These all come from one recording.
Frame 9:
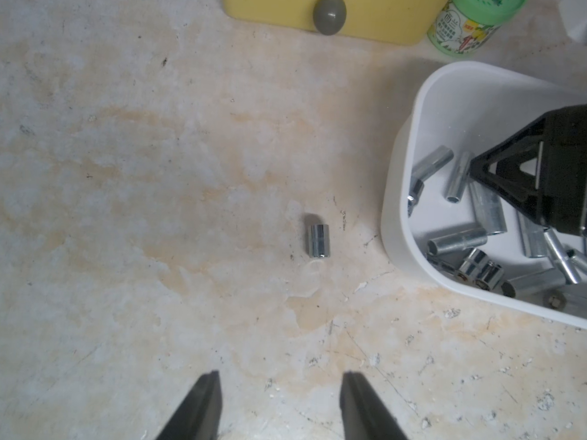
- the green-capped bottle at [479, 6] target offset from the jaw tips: right 16 cm / up 12 cm / forward 24 cm
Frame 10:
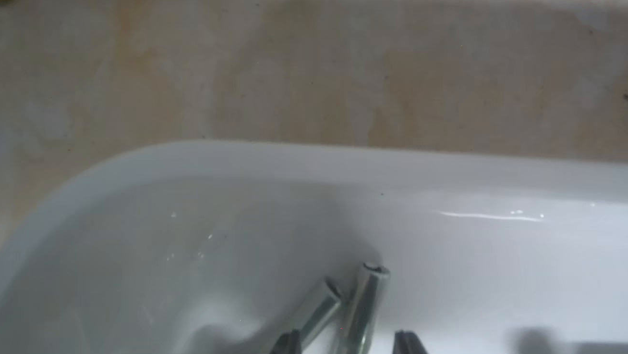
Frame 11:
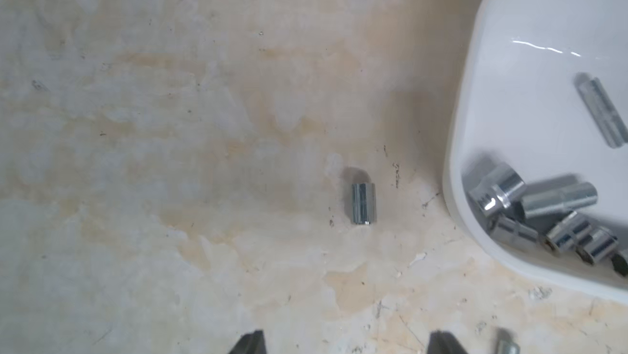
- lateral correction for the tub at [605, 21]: right
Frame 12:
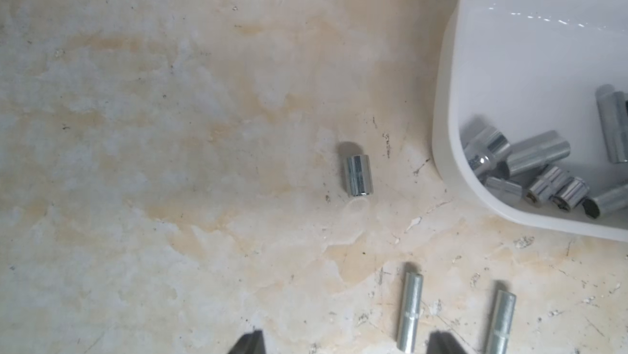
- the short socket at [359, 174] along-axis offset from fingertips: 12 cm
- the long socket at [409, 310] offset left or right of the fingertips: right 4 cm
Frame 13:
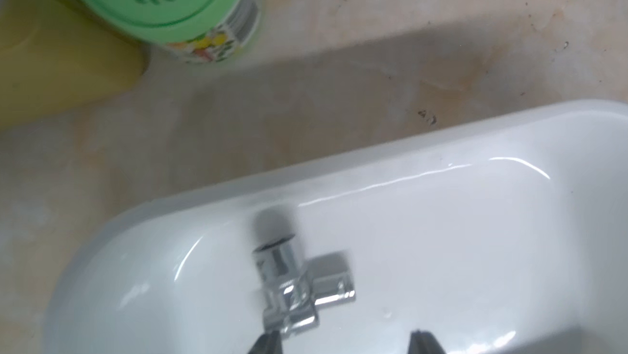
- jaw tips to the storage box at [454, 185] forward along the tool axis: 9 cm
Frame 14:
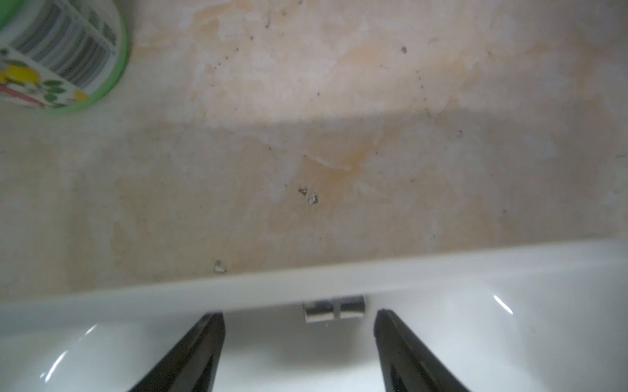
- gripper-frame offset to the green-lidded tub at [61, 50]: left 9 cm / up 10 cm / forward 3 cm
